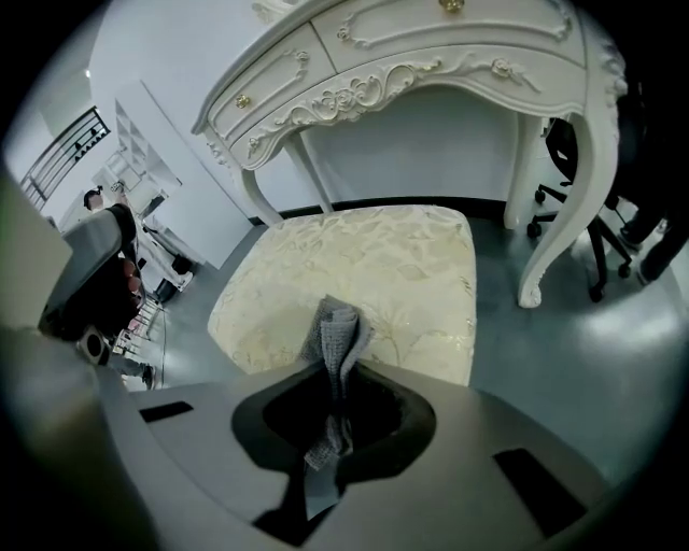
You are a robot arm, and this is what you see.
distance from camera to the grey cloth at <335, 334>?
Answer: ~3.9 inches.
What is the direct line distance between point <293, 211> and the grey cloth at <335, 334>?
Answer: ~48.3 inches.
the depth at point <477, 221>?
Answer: ~24.0 inches.
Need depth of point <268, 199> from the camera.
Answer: ~44.6 inches.
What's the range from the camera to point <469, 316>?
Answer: ~4.0 inches.
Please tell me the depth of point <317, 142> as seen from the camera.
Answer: ~25.5 inches.
